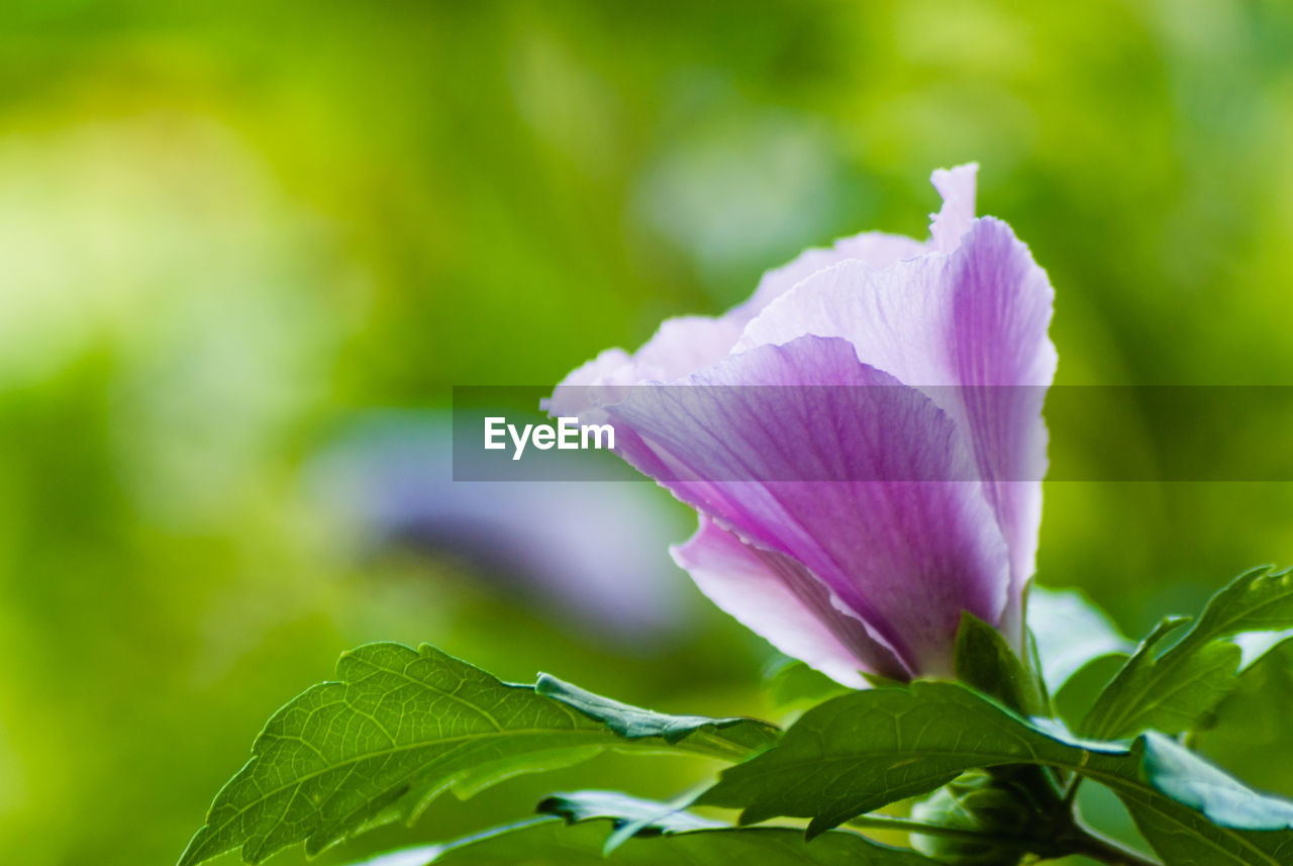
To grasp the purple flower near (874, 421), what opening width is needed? 5.5 cm
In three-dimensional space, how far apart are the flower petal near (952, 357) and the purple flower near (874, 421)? 1.5 cm
